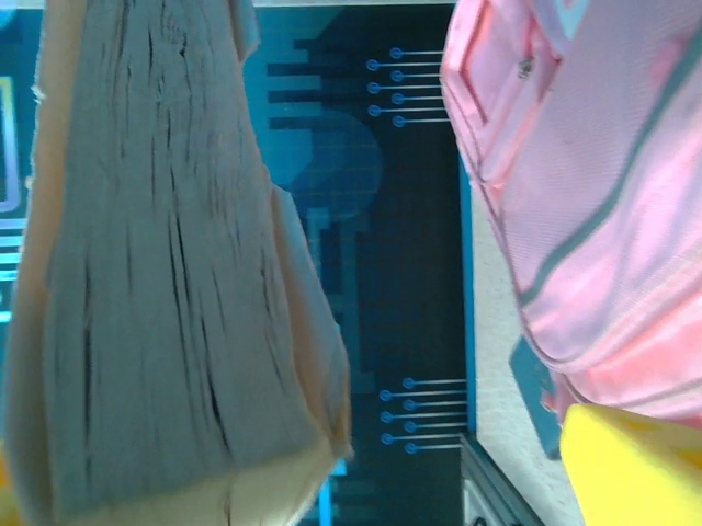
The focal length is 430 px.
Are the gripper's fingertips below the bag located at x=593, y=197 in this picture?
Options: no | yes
yes
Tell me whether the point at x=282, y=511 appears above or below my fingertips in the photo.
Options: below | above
below
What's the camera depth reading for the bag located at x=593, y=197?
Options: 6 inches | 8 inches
8 inches
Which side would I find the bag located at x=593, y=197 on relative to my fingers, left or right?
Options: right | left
right
